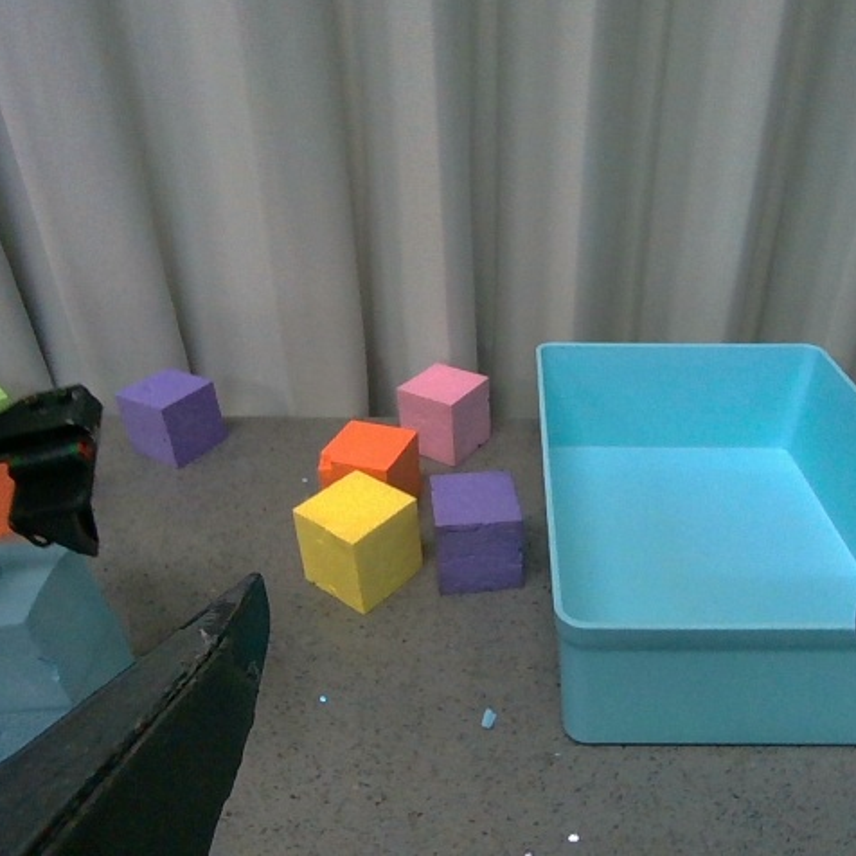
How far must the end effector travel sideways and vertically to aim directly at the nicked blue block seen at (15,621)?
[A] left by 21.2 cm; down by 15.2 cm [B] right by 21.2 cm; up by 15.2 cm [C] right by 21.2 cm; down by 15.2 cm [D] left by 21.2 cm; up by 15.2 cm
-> A
